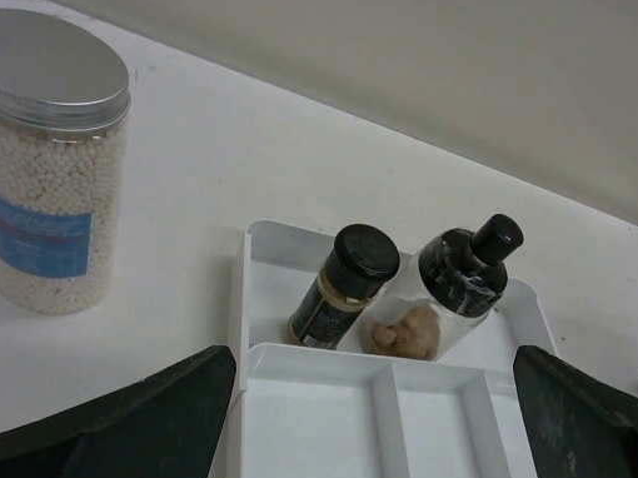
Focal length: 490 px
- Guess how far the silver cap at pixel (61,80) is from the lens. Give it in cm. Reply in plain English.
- The distance from the camera to the silver cap at pixel (61,80) is 19.1 cm.
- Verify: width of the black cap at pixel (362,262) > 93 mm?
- No.
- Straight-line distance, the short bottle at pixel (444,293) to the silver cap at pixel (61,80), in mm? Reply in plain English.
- Taking depth into account, the short bottle at pixel (444,293) and the silver cap at pixel (61,80) are 218 mm apart.
